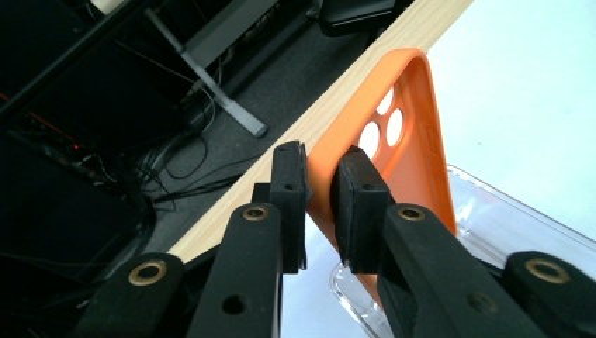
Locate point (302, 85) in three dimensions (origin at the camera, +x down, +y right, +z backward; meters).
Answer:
(-0.413, 0.026, -1.503)

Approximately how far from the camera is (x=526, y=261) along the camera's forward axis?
0.200ft

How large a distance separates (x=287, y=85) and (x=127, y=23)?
881 mm

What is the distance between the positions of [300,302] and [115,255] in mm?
1329

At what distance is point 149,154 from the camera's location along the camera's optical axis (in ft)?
5.91

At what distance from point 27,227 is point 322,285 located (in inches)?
49.31

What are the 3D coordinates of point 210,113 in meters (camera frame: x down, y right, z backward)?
(-0.319, -0.499, -1.741)

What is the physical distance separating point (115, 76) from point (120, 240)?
0.71 meters

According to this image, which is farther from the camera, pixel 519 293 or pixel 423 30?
pixel 423 30

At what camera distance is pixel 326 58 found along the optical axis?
1.53 metres

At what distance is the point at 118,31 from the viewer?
2.513 feet

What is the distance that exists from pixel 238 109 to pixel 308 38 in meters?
0.57

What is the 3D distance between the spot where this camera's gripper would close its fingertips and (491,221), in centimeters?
17.2

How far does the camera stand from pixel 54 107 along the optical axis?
139.8 cm

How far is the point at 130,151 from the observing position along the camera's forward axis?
1.74m

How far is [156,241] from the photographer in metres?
1.37

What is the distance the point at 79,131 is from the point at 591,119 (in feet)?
6.10

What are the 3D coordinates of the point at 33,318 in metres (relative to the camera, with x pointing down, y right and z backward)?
(0.464, -0.820, -0.941)

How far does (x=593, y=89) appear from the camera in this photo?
23.5cm

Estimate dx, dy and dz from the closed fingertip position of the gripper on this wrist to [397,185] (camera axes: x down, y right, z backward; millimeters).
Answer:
(7, 44, -53)

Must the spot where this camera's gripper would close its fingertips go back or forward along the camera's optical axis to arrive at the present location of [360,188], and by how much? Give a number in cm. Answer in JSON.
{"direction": "back", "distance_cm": 3.2}

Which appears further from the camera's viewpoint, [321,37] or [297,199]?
[321,37]

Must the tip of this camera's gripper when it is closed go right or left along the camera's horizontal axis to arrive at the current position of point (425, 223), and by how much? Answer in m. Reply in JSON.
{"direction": "right", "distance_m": 0.020}

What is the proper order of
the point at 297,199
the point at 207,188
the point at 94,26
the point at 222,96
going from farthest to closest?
the point at 222,96
the point at 207,188
the point at 94,26
the point at 297,199

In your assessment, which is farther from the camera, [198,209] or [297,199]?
[198,209]

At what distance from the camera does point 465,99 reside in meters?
0.28

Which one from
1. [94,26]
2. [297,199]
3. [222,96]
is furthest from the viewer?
[222,96]
